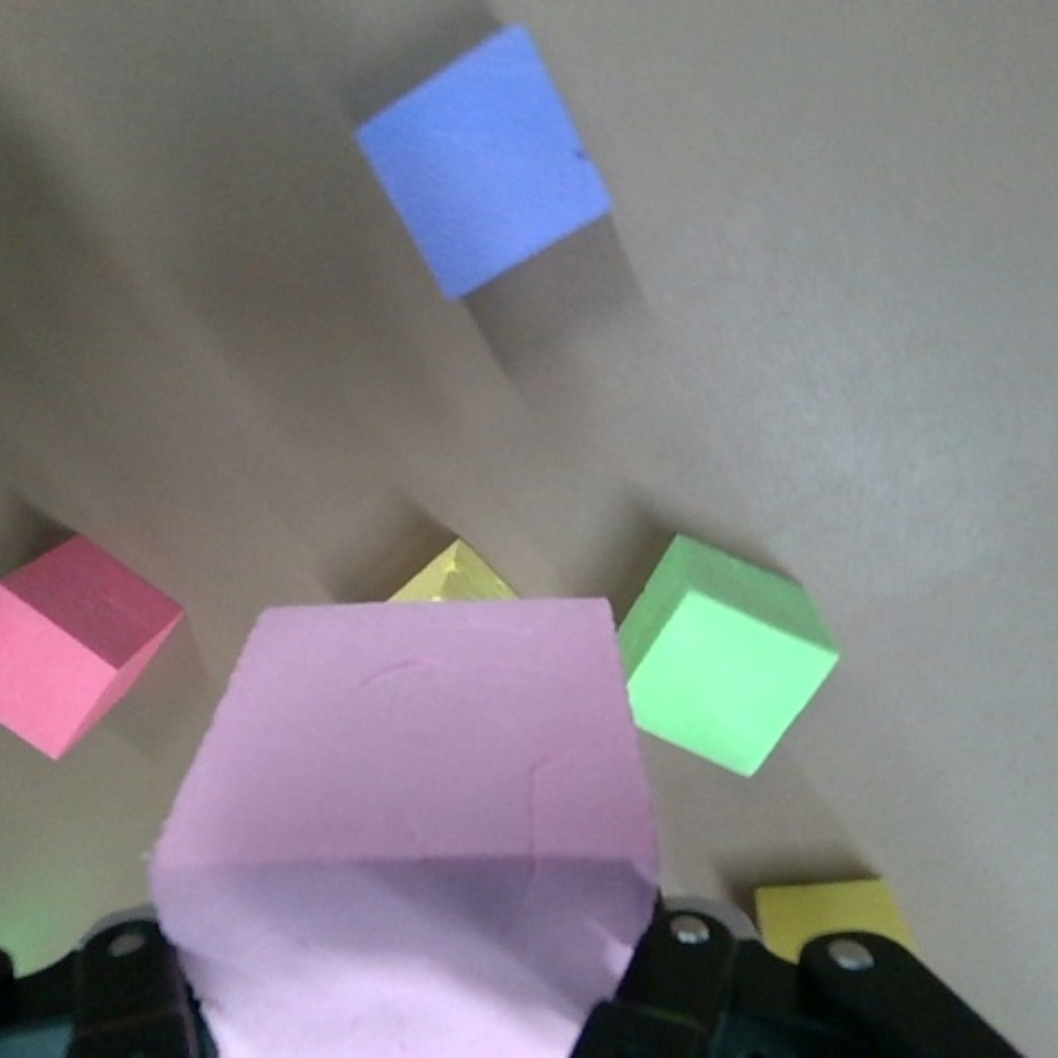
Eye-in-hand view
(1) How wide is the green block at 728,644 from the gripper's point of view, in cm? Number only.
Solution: 7.5
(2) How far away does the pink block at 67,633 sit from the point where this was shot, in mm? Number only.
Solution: 340
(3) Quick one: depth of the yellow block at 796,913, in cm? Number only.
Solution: 38.7
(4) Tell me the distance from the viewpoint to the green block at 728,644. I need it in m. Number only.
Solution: 0.302
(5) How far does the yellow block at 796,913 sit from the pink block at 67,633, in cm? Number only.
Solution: 34.1
